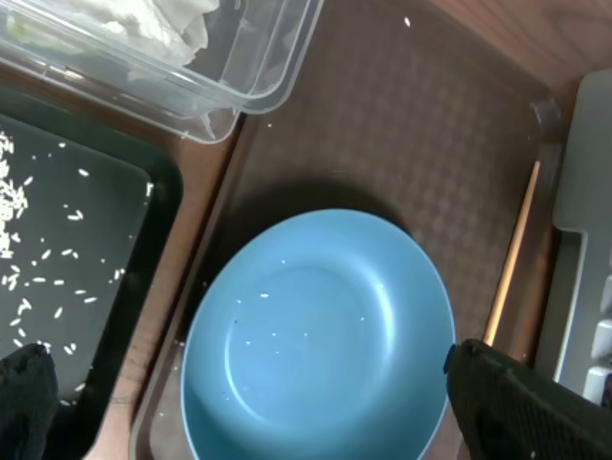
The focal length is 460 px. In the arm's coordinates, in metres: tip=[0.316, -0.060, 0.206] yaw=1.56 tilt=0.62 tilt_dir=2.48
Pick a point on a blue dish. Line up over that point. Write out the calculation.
Blue dish: pixel (322, 332)
Going straight down, the gripper lands at: (114, 264)
Gap right in the picture ≈ 0.148 m
Gap up in the picture ≈ -0.054 m
Picture right, in the arm's axes = (cos(yaw), sin(yaw)) = (cos(1.56), sin(1.56)) = (0.011, 1.000)
Picture up, in the arm's axes = (-sin(yaw), cos(yaw)) = (-1.000, 0.011)
Move = gap right · picture right + gap up · picture up = 0.148 · (0.011, 1.000) + (-0.054) · (-1.000, 0.011) = (0.056, 0.147) m
Target = tip + move = (0.316, -0.060) + (0.056, 0.147) = (0.372, 0.087) m
Length of the move = √(0.056² + 0.147²) = 0.157 m
Lined up to begin with (within 0.02 m)? 0.157 ≥ 0.02, so no
